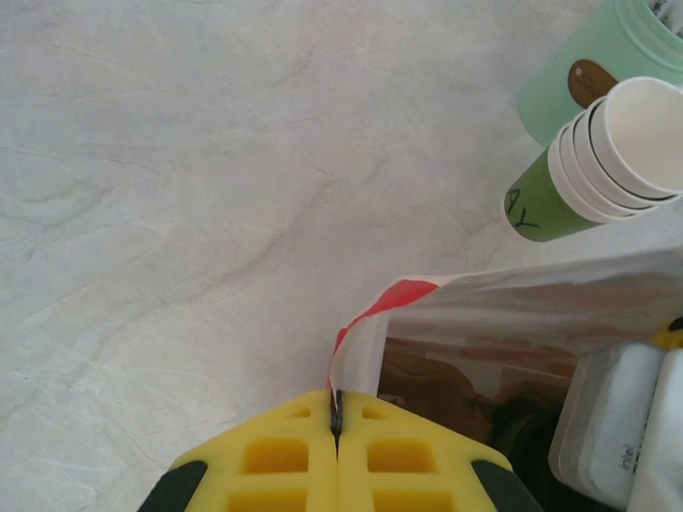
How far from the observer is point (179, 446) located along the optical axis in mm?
323

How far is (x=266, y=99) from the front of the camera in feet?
1.363

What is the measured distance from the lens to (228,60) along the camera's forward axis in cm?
42.0

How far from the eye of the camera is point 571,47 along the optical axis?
386 millimetres

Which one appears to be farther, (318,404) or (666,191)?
(666,191)

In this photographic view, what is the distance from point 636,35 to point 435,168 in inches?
7.35

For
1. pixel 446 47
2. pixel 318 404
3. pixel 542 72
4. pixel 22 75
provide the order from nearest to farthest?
pixel 318 404, pixel 22 75, pixel 542 72, pixel 446 47

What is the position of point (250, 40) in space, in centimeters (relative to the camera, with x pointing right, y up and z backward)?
(-8.8, 22.5, -43.1)

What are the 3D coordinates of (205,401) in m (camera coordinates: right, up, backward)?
(-0.104, -0.116, -0.335)

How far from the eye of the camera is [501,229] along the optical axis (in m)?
0.418

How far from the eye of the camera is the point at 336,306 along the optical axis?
1.221ft

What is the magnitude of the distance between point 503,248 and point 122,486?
0.387m

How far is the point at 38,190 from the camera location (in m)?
0.358

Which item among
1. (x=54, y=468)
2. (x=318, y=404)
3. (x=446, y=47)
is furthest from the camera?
(x=446, y=47)

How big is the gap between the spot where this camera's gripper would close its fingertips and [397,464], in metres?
0.022

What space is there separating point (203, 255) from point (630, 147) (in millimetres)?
334

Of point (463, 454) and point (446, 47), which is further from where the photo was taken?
point (446, 47)

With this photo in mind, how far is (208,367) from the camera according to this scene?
13.46 inches

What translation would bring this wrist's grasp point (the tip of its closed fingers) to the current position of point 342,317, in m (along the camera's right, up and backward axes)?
(0.005, -0.018, -0.278)

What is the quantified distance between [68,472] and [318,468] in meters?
0.338

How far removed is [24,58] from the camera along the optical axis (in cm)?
38.6

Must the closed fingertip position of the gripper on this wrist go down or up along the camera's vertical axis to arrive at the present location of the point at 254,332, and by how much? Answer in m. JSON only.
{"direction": "down", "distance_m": 0.028}

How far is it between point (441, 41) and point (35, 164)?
16.89 inches

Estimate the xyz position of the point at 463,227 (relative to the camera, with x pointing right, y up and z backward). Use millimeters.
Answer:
(126, 29, -413)

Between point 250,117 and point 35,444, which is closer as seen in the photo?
point 35,444

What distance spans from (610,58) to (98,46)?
0.466 meters

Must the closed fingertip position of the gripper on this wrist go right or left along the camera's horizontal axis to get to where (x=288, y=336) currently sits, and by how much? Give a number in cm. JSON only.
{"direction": "left", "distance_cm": 4.1}
